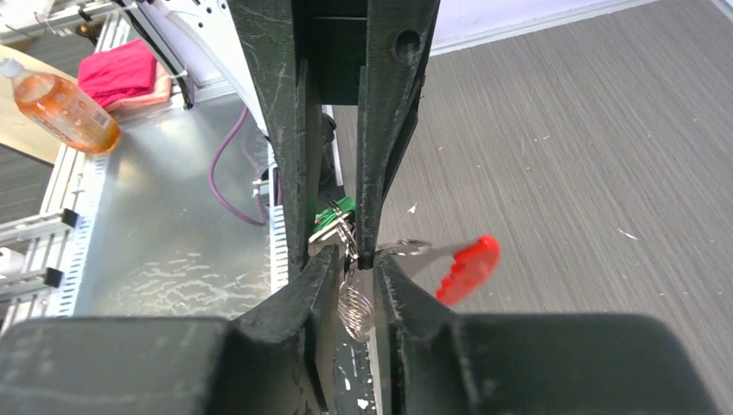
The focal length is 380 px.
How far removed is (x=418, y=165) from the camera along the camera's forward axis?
61.0cm

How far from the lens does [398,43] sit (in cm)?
11.3

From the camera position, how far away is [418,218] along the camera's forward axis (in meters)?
0.566

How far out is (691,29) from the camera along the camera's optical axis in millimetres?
639

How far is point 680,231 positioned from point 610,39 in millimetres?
377

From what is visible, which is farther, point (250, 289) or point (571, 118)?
point (571, 118)

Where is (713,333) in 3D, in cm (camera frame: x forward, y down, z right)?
(43.1, 14.1, 40.9)

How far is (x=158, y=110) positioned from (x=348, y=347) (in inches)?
25.26

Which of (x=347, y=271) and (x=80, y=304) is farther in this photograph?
(x=80, y=304)

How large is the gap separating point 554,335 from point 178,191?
2.392 ft

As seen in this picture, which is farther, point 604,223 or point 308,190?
point 604,223

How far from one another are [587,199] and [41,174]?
8.075 feet

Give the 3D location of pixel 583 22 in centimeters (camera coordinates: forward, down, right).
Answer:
(69.2, -35.6, 41.6)

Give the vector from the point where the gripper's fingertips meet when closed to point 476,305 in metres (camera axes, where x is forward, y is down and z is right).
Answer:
(0.343, 0.105, 0.154)

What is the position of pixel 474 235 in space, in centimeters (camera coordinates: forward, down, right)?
(53.8, 3.4, 16.1)

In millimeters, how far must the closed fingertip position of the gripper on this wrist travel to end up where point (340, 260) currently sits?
9

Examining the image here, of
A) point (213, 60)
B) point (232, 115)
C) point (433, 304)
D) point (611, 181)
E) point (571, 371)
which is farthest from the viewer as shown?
point (232, 115)

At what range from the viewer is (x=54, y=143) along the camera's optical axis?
1.167 metres

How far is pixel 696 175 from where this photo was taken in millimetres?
521

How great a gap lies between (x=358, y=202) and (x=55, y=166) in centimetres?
89.5

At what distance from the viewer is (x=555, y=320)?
1.39 inches

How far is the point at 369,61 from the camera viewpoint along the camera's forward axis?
0.114 m

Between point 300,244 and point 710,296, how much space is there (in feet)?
1.809

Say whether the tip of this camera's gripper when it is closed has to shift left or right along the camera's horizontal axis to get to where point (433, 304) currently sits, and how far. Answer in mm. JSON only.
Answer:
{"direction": "right", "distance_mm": 20}

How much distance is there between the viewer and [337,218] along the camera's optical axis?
0.139 meters

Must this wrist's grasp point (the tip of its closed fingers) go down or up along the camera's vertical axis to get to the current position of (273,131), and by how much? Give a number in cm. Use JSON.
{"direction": "up", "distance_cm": 4.4}

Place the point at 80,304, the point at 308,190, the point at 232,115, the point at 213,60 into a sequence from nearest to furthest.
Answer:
the point at 308,190
the point at 213,60
the point at 80,304
the point at 232,115
